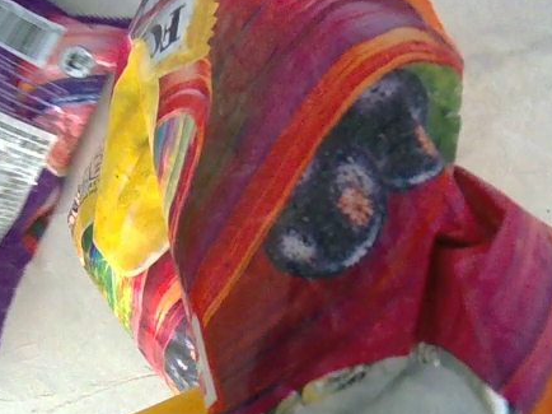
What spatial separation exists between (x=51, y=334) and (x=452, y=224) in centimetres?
22.2

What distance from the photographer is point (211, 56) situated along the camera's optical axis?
78mm

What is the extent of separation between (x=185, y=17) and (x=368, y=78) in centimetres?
3.8

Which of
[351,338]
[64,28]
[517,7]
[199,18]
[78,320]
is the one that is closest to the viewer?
[351,338]

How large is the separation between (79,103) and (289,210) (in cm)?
15.8

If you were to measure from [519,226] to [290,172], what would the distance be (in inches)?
1.15

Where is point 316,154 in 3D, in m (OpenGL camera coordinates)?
(0.005, 0.006, -0.063)

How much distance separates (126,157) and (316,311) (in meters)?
0.062

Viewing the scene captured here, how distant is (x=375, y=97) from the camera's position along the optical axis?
0.211 ft

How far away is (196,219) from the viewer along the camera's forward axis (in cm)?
6.9

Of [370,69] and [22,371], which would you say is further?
[22,371]

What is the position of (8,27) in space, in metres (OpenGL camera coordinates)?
(-0.096, 0.064, -0.179)

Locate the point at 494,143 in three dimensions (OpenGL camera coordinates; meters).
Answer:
(0.073, 0.021, -0.168)

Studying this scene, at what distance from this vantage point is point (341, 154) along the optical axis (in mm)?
62

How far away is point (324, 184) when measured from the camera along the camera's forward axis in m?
0.062

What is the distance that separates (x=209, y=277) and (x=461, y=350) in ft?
0.102

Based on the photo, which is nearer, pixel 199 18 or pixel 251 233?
pixel 251 233

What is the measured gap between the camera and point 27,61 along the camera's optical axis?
0.180m

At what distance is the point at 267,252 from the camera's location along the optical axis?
61 mm

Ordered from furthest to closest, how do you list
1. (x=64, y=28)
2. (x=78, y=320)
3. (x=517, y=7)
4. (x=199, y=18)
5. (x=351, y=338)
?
(x=78, y=320) > (x=64, y=28) > (x=517, y=7) > (x=199, y=18) > (x=351, y=338)

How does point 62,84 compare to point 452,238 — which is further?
point 62,84

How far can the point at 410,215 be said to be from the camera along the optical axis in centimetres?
6.0

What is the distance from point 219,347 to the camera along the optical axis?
0.060 meters
